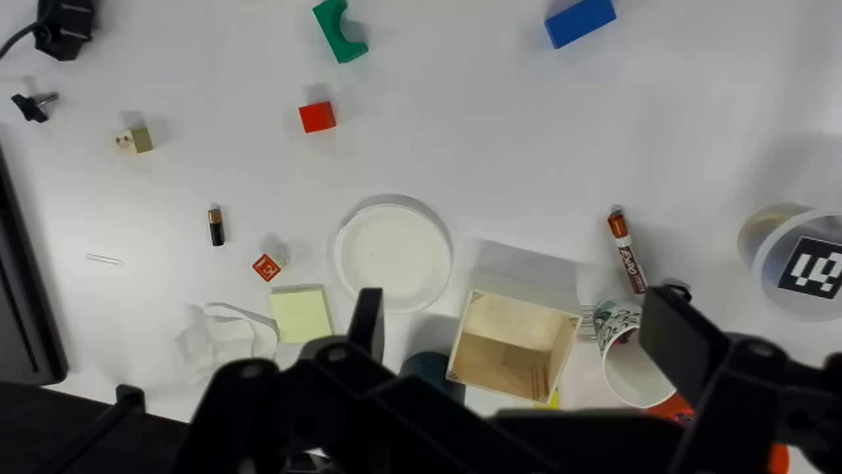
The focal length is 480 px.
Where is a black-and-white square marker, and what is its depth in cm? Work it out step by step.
Location: (811, 277)
Opposite edges: (807, 294), (820, 240)
Span in the image = √((820 − 807)² + (294 − 240)²) = 56 px
True span ≈ 5.5 cm
Distance from the camera = focal length × true span ÷ span in the image = 480 × 5.5 ÷ 56 = 47.1 cm
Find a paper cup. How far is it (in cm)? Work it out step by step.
Location: (641, 387)
Opposite edges: (605, 302), (649, 406)
Span in the image = √((649 − 605)² + (406 − 302)²) = 113 px
True span ≈ 12.3 cm
Distance from the camera = focal length × true span ÷ span in the image = 480 × 12.3 ÷ 113 = 52.2 cm
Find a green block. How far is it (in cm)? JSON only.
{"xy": [349, 51], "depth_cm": 51.3}
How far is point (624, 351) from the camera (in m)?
0.593
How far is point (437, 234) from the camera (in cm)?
59.7
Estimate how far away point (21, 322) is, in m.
0.735
